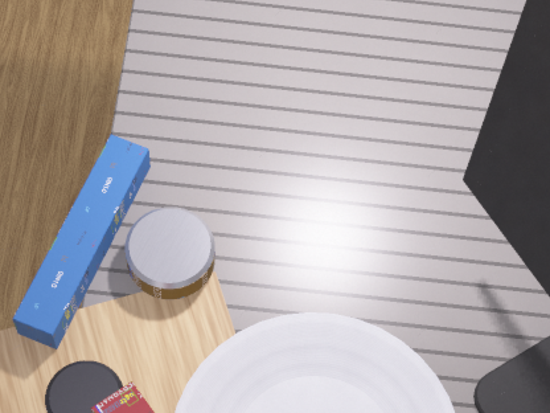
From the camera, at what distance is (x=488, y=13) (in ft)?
4.79

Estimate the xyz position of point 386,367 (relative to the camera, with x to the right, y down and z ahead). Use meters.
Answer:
(0.104, 0.150, 1.262)

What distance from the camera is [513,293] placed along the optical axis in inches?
51.82

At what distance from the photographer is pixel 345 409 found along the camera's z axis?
1.25 m

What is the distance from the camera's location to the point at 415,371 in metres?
1.25

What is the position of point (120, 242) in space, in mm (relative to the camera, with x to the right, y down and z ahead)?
(-149, 35, 1324)

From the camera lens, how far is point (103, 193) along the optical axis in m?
1.30

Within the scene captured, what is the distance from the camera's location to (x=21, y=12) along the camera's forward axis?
239.1 centimetres

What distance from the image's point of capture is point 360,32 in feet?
4.73

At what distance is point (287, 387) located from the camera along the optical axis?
1.26m

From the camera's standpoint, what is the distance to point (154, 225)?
1.29 meters
